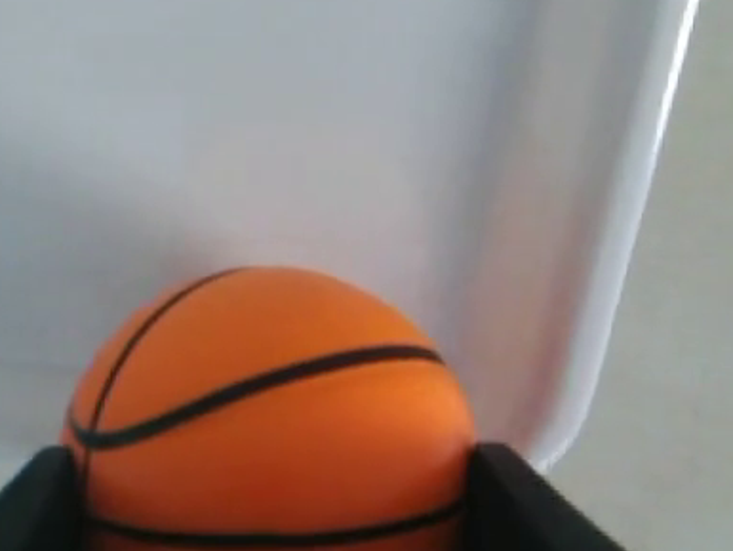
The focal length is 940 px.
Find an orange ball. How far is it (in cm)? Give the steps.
Pixel: (269, 435)
Opposite edges: (88, 523), (466, 464)
Span in the image = sqrt((466 - 88)^2 + (523 - 464)^2) = 383 px
Physical span: about 4.4 cm
Distance from the camera = focal length * physical span / span in the image = 940 * 4.4 / 383 = 10.8 cm
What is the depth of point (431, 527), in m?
0.105
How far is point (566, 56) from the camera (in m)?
0.135
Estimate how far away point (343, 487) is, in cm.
10.0
